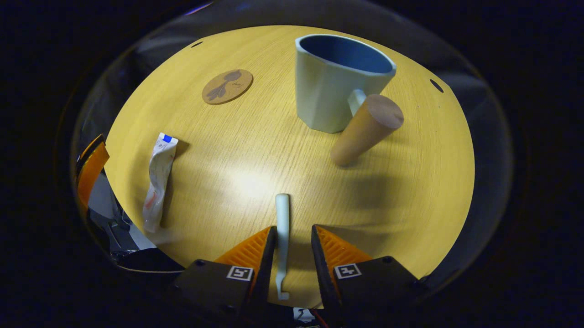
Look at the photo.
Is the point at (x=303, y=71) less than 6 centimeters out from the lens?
no
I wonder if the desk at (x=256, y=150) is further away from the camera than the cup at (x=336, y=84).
yes
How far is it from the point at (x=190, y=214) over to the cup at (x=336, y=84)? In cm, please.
20.4 centimeters
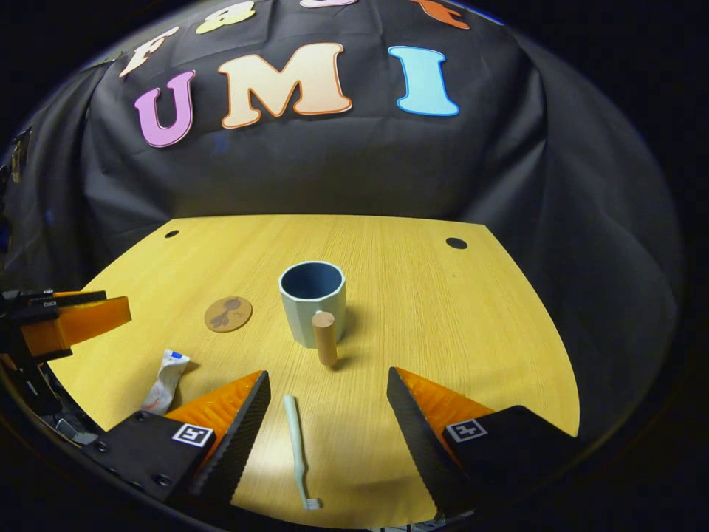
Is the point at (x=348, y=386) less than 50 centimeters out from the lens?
yes
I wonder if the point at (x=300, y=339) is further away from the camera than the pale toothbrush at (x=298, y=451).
yes
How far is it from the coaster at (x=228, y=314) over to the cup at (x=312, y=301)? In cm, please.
18.2 centimeters
